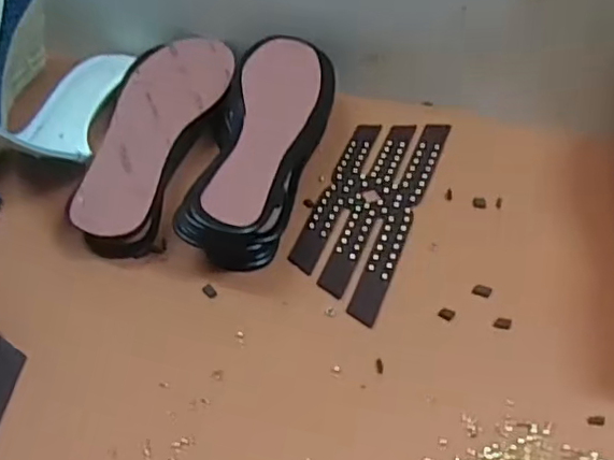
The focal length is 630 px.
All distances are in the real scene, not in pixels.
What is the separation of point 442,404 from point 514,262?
0.435 feet

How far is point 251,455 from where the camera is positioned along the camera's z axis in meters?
0.333

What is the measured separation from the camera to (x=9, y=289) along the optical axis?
0.387 metres

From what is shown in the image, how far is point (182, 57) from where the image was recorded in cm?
54.9

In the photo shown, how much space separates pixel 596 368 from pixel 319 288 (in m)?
0.170

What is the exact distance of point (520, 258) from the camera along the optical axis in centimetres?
46.3

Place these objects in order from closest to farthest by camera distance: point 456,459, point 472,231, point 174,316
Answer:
point 456,459 < point 174,316 < point 472,231

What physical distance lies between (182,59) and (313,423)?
33.8cm

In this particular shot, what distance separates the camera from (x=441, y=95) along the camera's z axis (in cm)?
57.9

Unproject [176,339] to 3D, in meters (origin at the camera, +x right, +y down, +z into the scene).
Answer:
(-0.082, 0.069, 0.385)

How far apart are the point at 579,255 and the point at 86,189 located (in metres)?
0.345

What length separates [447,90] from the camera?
576 millimetres

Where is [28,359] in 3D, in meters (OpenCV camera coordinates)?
(-0.168, 0.077, 0.356)

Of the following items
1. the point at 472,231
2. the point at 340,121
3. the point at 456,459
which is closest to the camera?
the point at 456,459

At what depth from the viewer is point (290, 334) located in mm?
395

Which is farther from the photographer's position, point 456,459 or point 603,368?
point 603,368

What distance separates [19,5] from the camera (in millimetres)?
493

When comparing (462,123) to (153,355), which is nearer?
(153,355)

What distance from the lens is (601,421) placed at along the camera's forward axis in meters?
0.374

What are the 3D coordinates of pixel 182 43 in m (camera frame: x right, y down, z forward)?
(-0.110, -0.160, 0.563)

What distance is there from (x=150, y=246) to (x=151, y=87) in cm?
15.0

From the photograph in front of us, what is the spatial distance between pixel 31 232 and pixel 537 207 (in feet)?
1.210

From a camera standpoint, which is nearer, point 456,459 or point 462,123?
point 456,459
